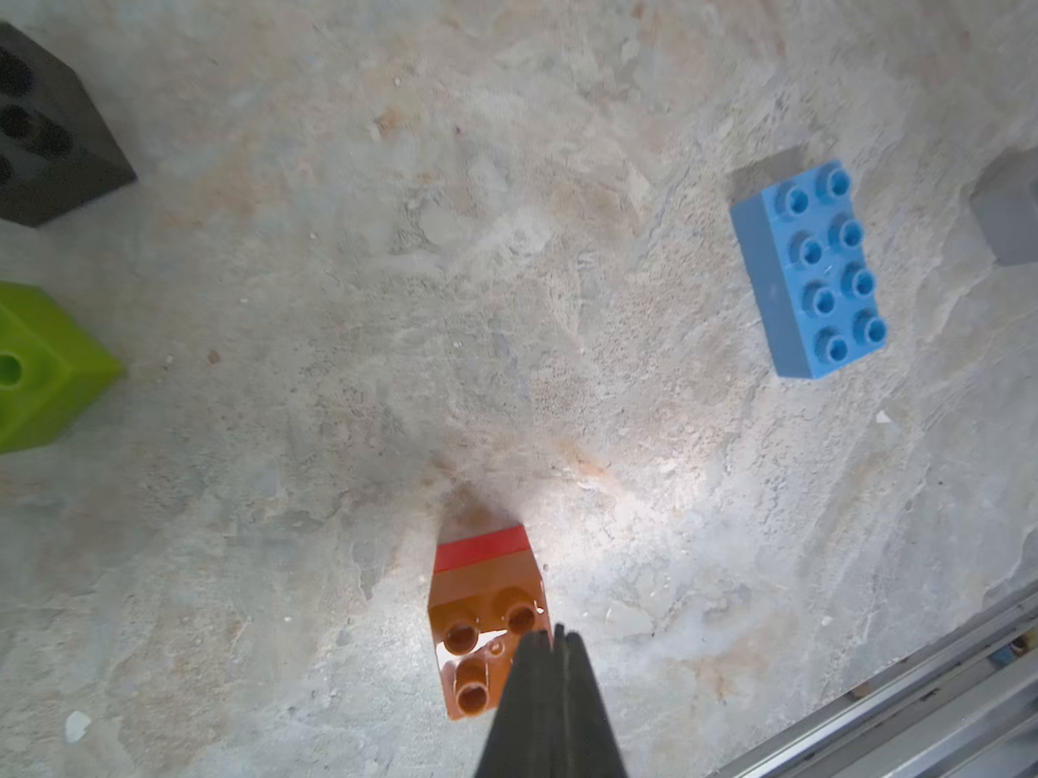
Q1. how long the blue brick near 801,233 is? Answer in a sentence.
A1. I'd put the blue brick near 801,233 at 2.4 in.

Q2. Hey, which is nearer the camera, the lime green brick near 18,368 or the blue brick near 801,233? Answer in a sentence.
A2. It's the lime green brick.

